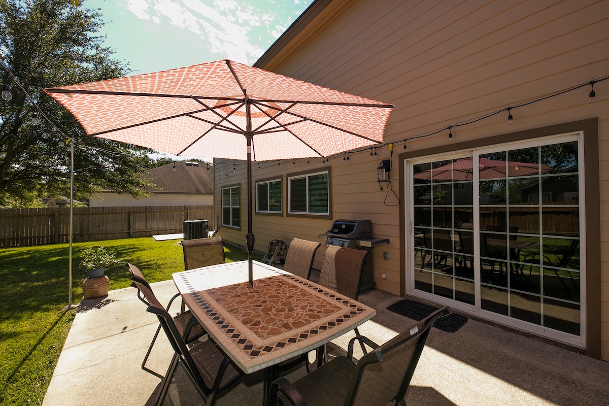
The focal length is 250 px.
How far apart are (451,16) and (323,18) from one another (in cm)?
274

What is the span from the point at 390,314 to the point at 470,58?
11.3 feet

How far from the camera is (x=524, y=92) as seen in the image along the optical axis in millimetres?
2713

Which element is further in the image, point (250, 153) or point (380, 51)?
point (380, 51)

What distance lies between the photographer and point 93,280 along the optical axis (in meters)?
3.93

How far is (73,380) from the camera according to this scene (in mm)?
2133

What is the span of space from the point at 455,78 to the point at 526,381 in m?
3.33

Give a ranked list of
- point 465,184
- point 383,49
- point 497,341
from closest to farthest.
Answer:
point 497,341 → point 465,184 → point 383,49

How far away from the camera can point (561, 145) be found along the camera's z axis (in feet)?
8.36

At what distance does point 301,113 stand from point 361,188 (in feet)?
7.67

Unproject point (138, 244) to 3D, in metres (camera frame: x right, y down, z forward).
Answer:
(-6.34, 1.60, 9.51)

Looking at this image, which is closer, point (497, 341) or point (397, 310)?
point (497, 341)

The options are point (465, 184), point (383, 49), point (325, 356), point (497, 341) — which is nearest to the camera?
point (325, 356)

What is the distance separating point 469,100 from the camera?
3145mm

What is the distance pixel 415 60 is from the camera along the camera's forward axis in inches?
146

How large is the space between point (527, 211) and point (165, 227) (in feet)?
45.3

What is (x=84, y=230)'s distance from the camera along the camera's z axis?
1056cm

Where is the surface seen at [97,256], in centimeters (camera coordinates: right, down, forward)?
(-343, 89, 412)

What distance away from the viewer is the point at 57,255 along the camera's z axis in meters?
7.66

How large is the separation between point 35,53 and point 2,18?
103cm

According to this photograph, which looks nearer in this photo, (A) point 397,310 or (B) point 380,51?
(A) point 397,310

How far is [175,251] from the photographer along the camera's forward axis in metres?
7.89

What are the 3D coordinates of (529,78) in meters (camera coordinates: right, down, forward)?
(2.43, -1.34, 2.68)
